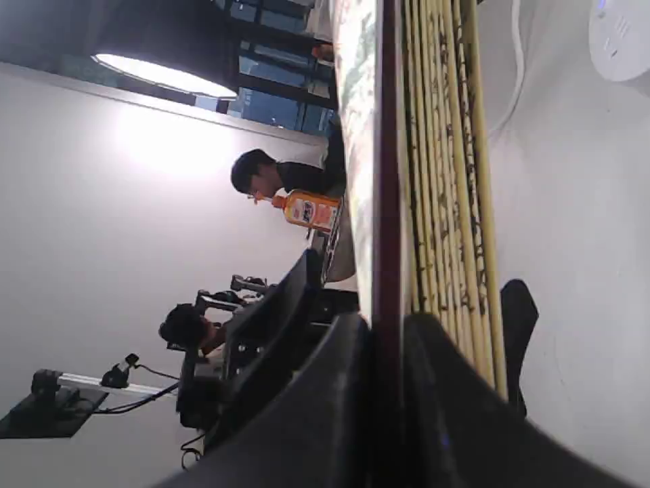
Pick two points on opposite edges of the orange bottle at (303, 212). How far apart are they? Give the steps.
True span ~ 10.0 cm
Edges: (300, 225), (308, 192)
Apparent span = sqrt((308 - 300)**2 + (225 - 192)**2) = 34 px
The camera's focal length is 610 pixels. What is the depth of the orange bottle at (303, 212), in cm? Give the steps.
Distance from the camera = focal length * true span / apparent span = 610 * 10.0 / 34 = 179.4 cm
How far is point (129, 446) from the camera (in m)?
3.156
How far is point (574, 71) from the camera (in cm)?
49.6
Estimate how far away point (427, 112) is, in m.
0.136
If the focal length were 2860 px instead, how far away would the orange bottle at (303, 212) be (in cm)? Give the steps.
Distance from the camera = focal length * true span / apparent span = 2860 * 10.0 / 34 = 841.2 cm
